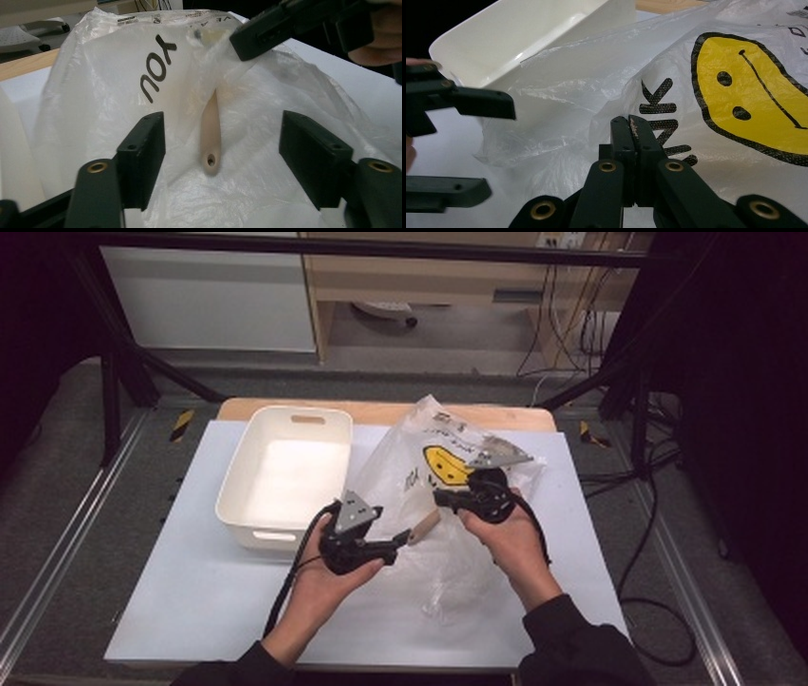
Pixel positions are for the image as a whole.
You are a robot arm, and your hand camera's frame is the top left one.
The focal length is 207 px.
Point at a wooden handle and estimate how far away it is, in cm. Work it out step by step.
Position in the image: (210, 138)
Edges: (200, 132), (220, 132)
Apparent size = 220 − 200 = 20 px
Real size ≈ 2.2 cm
Depth = focal length × real size ÷ apparent size = 207 × 2.2 ÷ 20 = 22.8 cm
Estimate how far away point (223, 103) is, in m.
0.28
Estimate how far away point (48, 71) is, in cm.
31.3
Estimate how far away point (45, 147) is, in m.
0.21
